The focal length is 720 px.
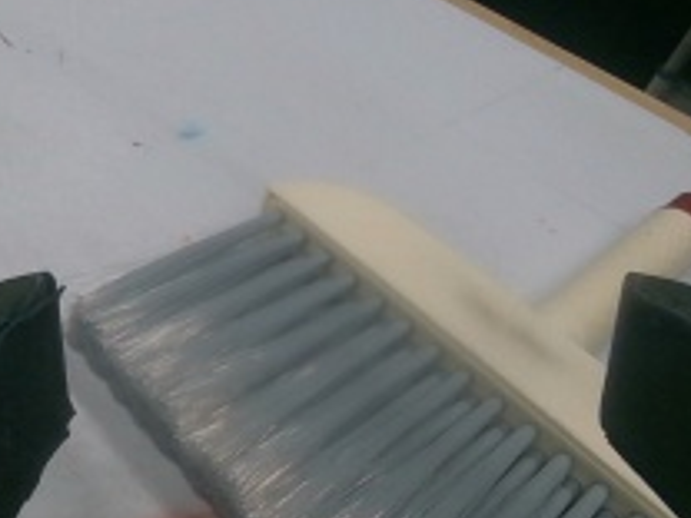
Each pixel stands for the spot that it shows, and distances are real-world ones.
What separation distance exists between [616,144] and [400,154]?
0.138 m

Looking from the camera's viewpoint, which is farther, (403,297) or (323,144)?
(323,144)

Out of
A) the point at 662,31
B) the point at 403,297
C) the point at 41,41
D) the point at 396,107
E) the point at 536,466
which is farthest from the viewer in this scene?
the point at 662,31

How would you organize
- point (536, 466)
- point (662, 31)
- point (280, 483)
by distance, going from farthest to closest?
point (662, 31) → point (536, 466) → point (280, 483)

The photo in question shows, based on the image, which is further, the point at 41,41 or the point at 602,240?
the point at 602,240

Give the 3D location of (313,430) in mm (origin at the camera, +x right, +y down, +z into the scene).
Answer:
(-7, 37, 153)

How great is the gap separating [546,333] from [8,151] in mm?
163

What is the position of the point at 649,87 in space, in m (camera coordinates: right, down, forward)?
(0.638, -0.361, 1.610)

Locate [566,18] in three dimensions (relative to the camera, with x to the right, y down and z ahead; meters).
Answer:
(0.517, -0.569, 1.789)

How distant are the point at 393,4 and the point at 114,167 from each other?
257mm

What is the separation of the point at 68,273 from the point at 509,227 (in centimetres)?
16.3

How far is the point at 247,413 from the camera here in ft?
0.493

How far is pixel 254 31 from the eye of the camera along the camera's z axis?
0.339 m

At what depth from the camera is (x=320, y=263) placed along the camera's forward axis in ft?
0.621

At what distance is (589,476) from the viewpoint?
162 mm

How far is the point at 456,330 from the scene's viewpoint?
7.04 inches

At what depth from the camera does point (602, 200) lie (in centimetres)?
31.8

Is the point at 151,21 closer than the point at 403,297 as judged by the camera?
No

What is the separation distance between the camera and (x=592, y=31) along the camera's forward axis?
5.717 ft

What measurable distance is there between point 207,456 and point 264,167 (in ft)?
0.431

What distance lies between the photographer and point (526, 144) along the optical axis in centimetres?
33.8

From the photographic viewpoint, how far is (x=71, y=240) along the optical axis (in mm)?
192

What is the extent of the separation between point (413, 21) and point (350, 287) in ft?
0.898
